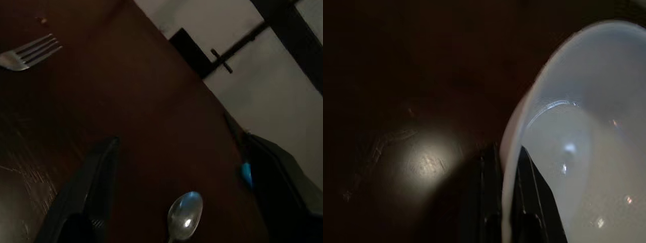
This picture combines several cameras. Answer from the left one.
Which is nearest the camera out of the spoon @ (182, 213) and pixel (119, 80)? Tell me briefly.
Between the spoon @ (182, 213) and pixel (119, 80), the lens is nearest to the spoon @ (182, 213).
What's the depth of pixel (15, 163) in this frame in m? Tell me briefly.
The z-distance from the camera to pixel (15, 163) is 0.173 metres.
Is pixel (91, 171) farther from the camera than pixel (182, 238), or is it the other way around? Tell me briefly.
Between pixel (91, 171) and pixel (182, 238), the object deeper in the scene is pixel (182, 238).
